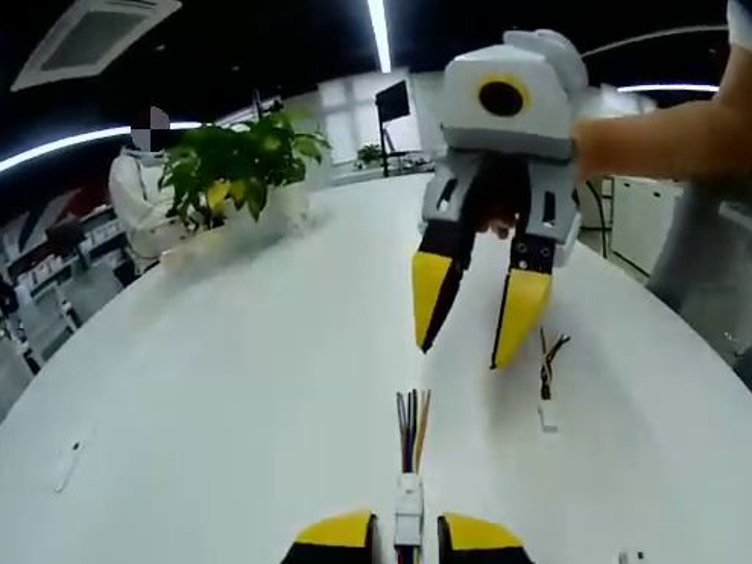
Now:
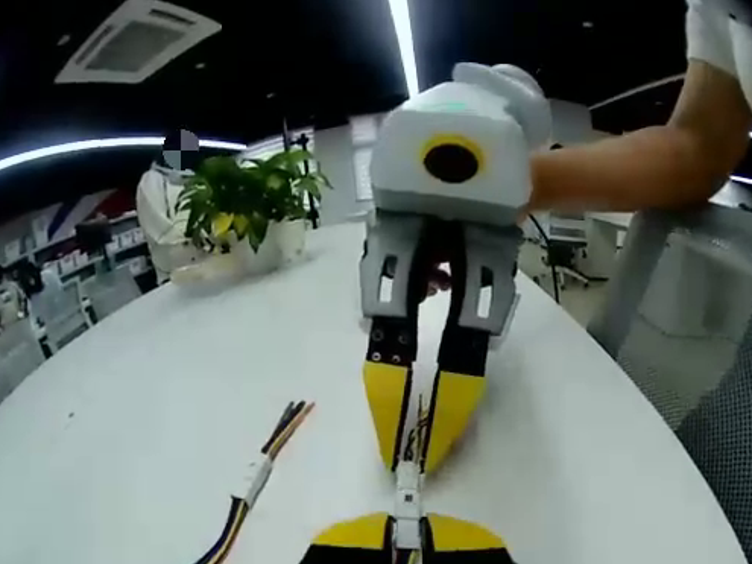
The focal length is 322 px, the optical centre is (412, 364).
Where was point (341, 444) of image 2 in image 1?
[484, 442]
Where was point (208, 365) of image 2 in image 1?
[243, 357]
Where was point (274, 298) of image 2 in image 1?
[291, 269]
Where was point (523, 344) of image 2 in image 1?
[601, 308]
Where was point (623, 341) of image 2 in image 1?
[683, 303]
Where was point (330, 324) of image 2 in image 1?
[381, 293]
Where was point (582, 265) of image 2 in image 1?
hidden
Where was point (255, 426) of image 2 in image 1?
[355, 434]
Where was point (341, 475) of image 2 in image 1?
[504, 480]
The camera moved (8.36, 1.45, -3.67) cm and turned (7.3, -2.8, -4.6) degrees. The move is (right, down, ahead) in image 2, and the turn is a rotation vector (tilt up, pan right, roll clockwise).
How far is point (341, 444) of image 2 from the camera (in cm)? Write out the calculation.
In image 1: (484, 442)
Lens distortion: small
With the camera's turn undone = (484, 442) rotated by (-7.3, 2.8, 4.6) degrees = (496, 495)
Disparity in x = 496 - 341 = 155 px
Pixels from centre = 496 - 412 = 84 px
Depth = (focal length * move right - pixels from centre * move ahead) / disparity = (322 * 8.36 - 84 * (-3.67)) / 155 = (2691.92 - (-308.28)) / 155 = 3000.2 / 155 = 19.4 cm
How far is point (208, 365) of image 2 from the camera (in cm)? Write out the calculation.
In image 1: (243, 357)
Lens distortion: too large to triangulate
Depth: about 29.6 cm
